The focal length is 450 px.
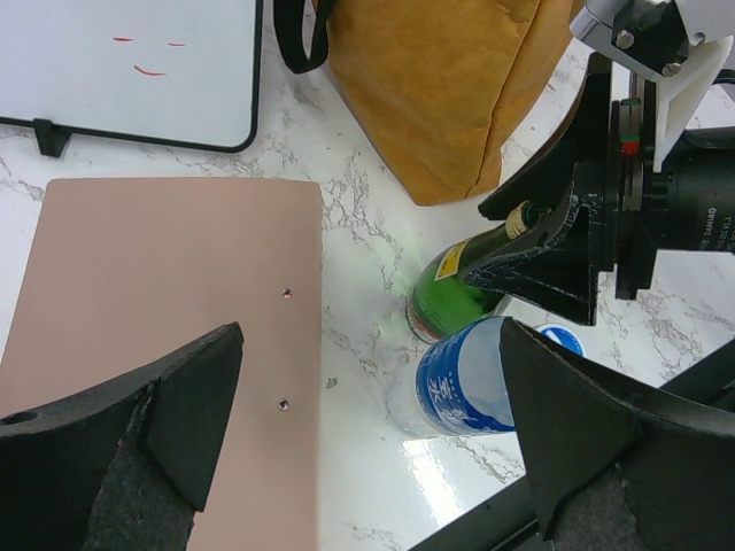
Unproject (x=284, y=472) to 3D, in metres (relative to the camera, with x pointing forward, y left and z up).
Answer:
(0.322, 0.065, -0.140)

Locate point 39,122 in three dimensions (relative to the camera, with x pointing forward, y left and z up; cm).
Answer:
(37.5, 28.2, 13.1)

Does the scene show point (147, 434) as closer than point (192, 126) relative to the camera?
Yes

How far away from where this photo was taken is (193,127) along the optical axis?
39.6 cm

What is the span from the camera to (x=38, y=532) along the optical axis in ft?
0.230

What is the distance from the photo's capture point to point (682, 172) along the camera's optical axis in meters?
0.188

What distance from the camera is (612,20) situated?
149mm

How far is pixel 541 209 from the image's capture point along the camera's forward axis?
0.894 feet

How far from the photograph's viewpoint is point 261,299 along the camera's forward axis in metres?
0.364

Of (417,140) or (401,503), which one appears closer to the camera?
(401,503)

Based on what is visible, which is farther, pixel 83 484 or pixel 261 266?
pixel 261 266

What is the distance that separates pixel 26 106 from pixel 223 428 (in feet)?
1.286

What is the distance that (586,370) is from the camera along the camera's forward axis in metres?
0.094

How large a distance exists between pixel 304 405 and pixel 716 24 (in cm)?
31.2

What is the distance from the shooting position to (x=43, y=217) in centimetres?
37.3

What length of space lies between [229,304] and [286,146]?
0.182 m

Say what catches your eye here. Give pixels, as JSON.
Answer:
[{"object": "water bottle", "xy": [464, 386]}]

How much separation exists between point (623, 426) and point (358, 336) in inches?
13.13
